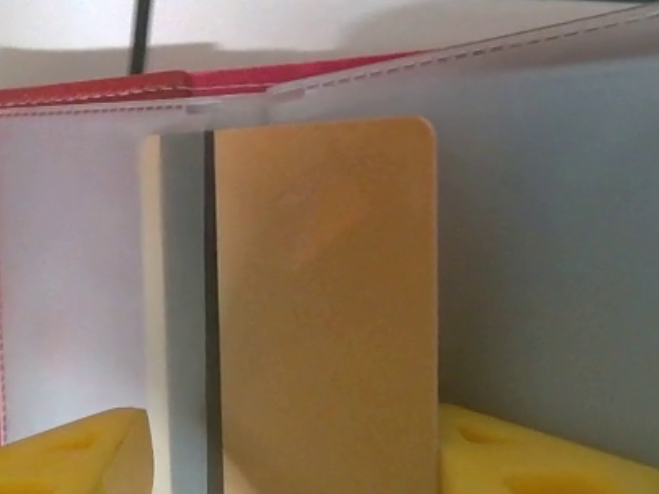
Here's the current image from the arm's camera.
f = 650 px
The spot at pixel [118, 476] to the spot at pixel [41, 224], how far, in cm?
~5.7 cm
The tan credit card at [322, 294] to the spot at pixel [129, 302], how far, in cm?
~4.5 cm
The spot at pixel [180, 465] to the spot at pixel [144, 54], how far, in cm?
~7.3 cm
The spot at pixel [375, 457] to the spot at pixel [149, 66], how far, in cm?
~7.7 cm
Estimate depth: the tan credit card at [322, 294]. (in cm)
~8.3 cm
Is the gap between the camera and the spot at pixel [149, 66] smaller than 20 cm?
Yes
